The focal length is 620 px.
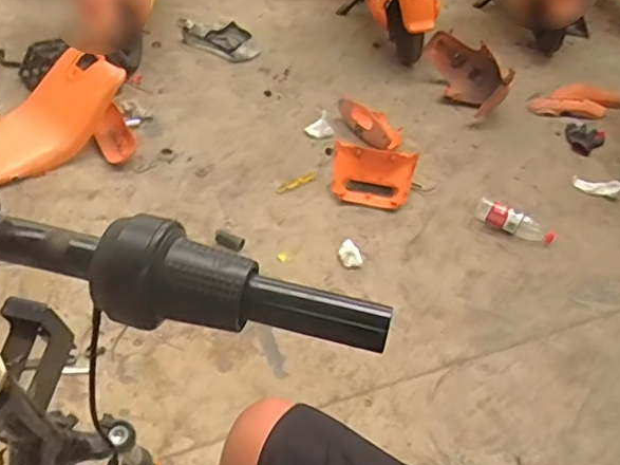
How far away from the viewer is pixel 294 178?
77.50 inches

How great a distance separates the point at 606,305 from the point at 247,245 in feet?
3.026

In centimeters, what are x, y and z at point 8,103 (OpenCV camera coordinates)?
(-104.1, -44.8, 212.2)

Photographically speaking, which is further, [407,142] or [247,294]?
[407,142]

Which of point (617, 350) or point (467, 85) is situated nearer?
point (617, 350)

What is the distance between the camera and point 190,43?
8.196 ft

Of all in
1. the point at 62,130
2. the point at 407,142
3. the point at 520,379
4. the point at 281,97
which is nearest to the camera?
the point at 520,379

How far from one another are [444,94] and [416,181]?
0.605 metres

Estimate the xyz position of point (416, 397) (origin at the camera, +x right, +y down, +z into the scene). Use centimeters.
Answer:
(22.1, 34.3, 128.6)

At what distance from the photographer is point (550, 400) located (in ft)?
4.346

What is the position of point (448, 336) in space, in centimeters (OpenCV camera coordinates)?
(31.8, 23.9, 142.9)

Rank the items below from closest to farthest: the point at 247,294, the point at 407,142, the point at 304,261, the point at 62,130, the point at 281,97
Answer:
the point at 247,294, the point at 304,261, the point at 62,130, the point at 407,142, the point at 281,97

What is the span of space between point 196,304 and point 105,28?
75.72 inches

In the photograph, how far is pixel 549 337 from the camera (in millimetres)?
1453

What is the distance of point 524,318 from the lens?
1497mm

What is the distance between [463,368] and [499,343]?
0.121 meters

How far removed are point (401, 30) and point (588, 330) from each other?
4.658ft

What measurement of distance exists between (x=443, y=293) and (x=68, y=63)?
4.040 ft

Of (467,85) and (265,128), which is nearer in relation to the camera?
(265,128)

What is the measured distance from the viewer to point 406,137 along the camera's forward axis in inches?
81.81

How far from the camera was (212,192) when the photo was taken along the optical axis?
176.9 cm

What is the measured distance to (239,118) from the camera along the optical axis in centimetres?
212.3

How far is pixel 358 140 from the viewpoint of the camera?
211.1 centimetres
